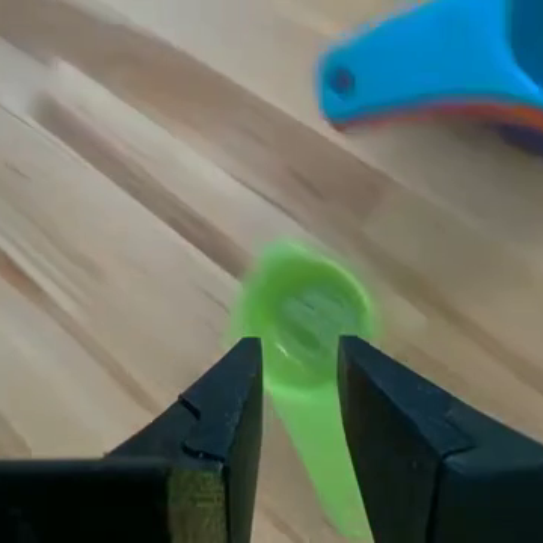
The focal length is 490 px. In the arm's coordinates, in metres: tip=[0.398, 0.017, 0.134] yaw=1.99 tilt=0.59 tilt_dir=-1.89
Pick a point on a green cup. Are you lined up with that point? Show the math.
Green cup: at (302, 319)
Spot straight below the gripper: (410, 318)
Offset right in the image ≈ -0.050 m
Offset up in the image ≈ -0.002 m
Image right, in the arm's axes = (cos(yaw), sin(yaw)) = (cos(1.99), sin(1.99)) = (-0.407, 0.913)
Image up, in the arm's axes = (-sin(yaw), cos(yaw)) = (-0.913, -0.407)
Move = offset right · image right + offset up · image up = -0.050 · (-0.407, 0.913) + (-0.002) · (-0.913, -0.407) = (0.022, -0.045) m
New position = tip + move = (0.398, 0.017) + (0.022, -0.045) = (0.420, -0.028) m
Length of the move = √(0.022² + (-0.045)²) = 0.050 m
Lined up (within 0.02 m)? 0.050 ≥ 0.02, so no
